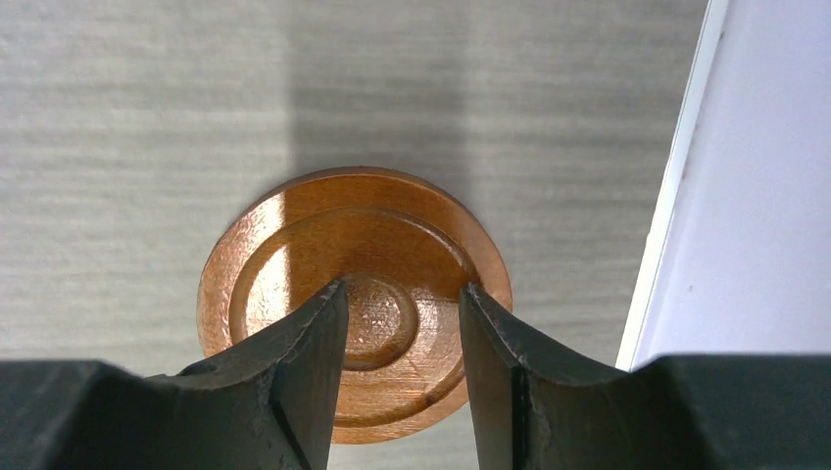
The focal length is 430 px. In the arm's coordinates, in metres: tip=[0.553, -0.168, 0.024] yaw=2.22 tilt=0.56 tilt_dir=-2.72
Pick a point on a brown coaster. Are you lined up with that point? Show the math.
Brown coaster: pixel (365, 225)
Where the gripper would land: (401, 291)
Offset right in the image ~ -0.011 m
Offset up in the image ~ 0.025 m
Image right, in the arm's axes = (cos(yaw), sin(yaw)) = (cos(2.22), sin(2.22)) = (-0.605, 0.797)
Image up, in the arm's axes = (-sin(yaw), cos(yaw)) = (-0.797, -0.605)
Move = offset right * image right + offset up * image up = -0.011 * (-0.605, 0.797) + 0.025 * (-0.797, -0.605) = (-0.013, -0.024) m
New position = tip + move = (0.553, -0.168) + (-0.013, -0.024) = (0.540, -0.192) m
Length of the move = sqrt((-0.013)**2 + (-0.024)**2) = 0.027 m
Lined up (within 0.02 m)? 0.027 >= 0.02, so no
